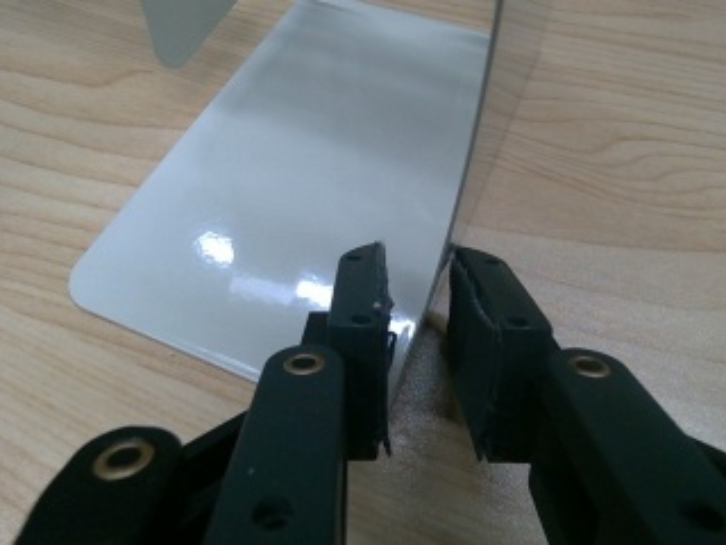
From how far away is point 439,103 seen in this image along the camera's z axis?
0.15 metres

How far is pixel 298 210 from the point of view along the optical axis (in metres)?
0.13

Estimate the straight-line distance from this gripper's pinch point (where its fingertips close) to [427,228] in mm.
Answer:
23

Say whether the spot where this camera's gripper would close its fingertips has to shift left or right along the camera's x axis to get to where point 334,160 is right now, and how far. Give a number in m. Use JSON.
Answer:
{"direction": "left", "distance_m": 0.020}

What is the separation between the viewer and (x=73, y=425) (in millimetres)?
105

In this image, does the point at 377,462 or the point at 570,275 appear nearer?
the point at 377,462

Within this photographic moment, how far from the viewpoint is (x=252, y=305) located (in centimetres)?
11.7

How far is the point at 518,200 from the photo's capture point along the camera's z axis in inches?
5.16

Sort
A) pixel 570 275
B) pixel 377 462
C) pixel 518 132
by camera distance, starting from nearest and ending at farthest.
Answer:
pixel 377 462 < pixel 570 275 < pixel 518 132

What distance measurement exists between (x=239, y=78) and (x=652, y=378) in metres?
0.14

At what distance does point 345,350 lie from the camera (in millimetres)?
73

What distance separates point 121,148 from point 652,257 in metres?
0.15

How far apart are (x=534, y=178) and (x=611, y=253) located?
29 mm

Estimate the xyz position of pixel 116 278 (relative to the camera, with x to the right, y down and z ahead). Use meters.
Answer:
(-0.060, 0.001, 0.122)

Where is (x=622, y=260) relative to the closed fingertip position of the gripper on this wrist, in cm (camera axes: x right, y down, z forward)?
(5.3, -1.0, 0.9)

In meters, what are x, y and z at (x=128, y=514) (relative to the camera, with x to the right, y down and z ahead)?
(-0.023, 0.024, 0.049)

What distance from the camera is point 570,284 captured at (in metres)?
0.12

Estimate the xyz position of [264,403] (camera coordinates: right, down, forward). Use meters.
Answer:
(-0.012, 0.016, 0.061)

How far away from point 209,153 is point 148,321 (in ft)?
0.17

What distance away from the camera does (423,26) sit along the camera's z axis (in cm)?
17.0

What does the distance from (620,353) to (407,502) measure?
5.7cm

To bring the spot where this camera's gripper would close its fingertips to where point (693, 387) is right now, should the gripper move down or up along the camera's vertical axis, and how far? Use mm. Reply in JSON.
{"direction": "down", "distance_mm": 18}

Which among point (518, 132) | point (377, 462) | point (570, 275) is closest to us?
point (377, 462)

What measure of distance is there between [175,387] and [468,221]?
81 mm

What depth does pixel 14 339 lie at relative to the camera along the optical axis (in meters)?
0.12

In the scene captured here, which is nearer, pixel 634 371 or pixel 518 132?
pixel 634 371

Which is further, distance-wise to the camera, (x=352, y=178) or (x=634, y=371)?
(x=352, y=178)
